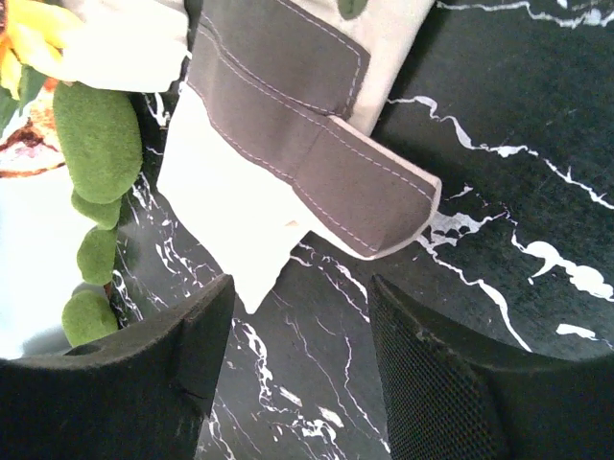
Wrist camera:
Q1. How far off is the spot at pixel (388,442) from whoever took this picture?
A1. Its depth is about 20.2 centimetres.

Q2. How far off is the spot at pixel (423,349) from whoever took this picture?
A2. Its depth is about 8.1 centimetres.

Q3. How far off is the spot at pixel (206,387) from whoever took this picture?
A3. Its depth is about 10.7 centimetres.

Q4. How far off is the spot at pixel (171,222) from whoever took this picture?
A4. Its depth is about 30.7 centimetres.

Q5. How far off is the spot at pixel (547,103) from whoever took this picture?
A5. Its depth is about 12.4 centimetres.

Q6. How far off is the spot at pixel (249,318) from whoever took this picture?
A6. Its depth is about 26.2 centimetres.

